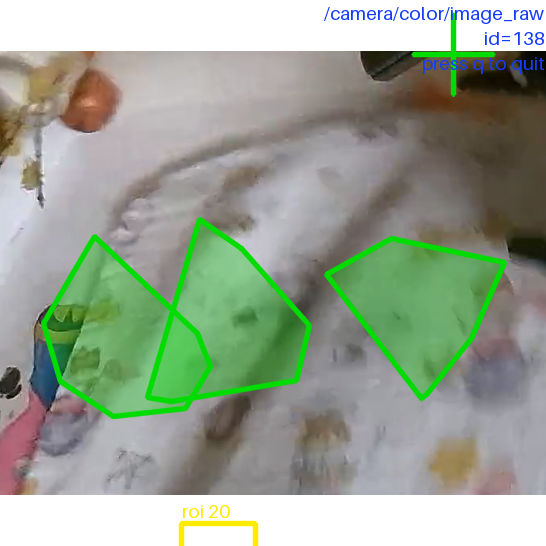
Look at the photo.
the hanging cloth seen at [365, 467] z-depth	12.6 inches
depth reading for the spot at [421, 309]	14.2 inches
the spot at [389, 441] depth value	12.7 inches
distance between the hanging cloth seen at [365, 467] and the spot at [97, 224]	13.4 inches
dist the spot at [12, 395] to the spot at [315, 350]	10.4 inches
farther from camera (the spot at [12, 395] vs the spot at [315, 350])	the spot at [12, 395]
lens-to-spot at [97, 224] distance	21.2 inches
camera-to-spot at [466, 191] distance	15.6 inches
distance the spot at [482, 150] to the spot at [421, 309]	5.3 inches
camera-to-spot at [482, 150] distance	16.2 inches
